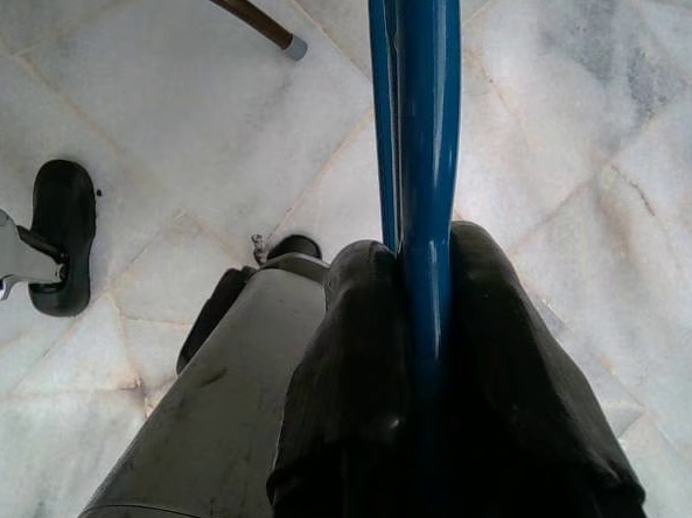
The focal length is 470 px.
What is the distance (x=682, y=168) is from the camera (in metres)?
0.642

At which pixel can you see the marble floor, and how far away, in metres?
(582,123), 0.622 metres

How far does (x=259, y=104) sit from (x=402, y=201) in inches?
21.81

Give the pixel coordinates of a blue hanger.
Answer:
(425,98)

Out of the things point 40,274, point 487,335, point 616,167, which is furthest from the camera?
point 616,167

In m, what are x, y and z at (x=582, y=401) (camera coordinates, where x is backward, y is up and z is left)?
(-0.059, -0.018, -0.030)

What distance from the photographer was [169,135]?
1.896 ft

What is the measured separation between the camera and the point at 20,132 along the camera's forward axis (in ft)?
1.855

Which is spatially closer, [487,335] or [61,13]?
[487,335]

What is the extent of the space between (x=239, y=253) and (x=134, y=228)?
0.133m

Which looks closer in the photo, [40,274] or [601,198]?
[40,274]

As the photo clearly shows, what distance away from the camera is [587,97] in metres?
0.618

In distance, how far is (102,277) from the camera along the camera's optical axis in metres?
0.589

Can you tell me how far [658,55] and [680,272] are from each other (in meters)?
0.300

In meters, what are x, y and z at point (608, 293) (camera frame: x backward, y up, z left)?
(-0.652, -0.048, -0.368)

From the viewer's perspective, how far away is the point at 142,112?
22.57 inches

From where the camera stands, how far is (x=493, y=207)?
2.043ft

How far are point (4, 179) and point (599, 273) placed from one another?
2.557ft

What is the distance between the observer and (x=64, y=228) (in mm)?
560
